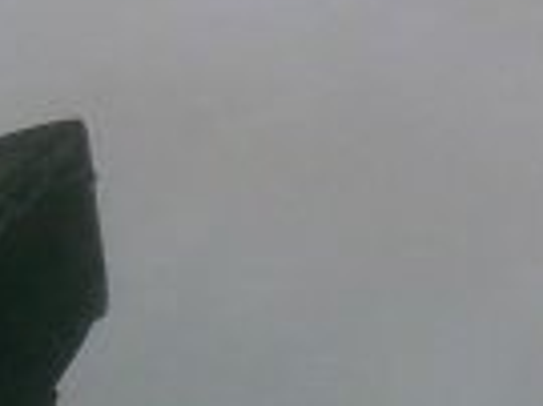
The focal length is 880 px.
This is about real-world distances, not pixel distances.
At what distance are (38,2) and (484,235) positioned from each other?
6.96 inches

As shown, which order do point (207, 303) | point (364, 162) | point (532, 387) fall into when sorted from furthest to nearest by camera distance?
point (364, 162) → point (207, 303) → point (532, 387)

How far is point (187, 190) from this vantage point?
0.227m

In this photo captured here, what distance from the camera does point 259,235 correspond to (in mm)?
212

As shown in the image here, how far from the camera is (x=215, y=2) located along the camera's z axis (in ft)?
0.948

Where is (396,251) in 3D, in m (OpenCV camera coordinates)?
(0.029, 0.011, 0.203)

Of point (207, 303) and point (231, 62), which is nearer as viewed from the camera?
point (207, 303)

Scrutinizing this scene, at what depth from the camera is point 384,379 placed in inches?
7.06

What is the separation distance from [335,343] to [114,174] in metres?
0.080

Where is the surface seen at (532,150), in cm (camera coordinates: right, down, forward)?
(6.8, -1.3, 22.0)

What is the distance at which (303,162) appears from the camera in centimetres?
22.8

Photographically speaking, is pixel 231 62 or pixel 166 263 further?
pixel 231 62

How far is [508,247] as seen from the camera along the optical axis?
198 millimetres

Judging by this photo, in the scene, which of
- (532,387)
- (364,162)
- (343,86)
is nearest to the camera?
(532,387)

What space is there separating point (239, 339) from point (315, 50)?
0.106 meters

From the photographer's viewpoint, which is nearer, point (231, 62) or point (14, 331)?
point (14, 331)

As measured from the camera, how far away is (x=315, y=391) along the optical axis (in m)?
0.180

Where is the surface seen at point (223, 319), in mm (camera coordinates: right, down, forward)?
(-9, 25, 196)

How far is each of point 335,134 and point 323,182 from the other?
0.019 meters

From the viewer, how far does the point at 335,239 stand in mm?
208

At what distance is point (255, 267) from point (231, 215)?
0.018m

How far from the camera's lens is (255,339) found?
0.627 ft

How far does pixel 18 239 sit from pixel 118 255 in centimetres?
13.5
